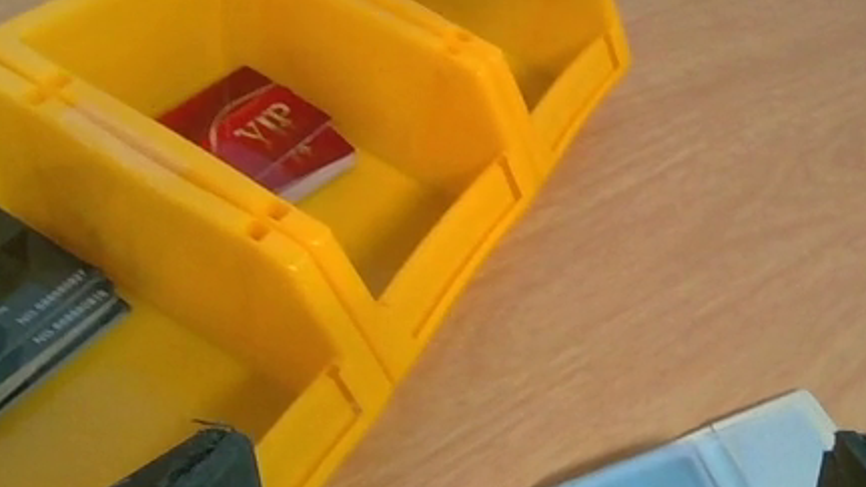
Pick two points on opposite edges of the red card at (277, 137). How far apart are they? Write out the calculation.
True span: about 7.3 cm
Endpoints: (203, 92), (335, 173)
Span in pixels = sqrt((335 - 203)^2 + (173 - 92)^2) = 155 px
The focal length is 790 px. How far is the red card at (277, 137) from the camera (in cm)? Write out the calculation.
Distance from the camera = focal length * true span / span in pixels = 790 * 7.3 / 155 = 37.2 cm
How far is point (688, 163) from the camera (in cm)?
44.1
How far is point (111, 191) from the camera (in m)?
0.256
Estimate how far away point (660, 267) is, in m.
0.384
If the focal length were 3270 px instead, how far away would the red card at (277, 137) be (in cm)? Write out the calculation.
Distance from the camera = focal length * true span / span in pixels = 3270 * 7.3 / 155 = 154.0 cm
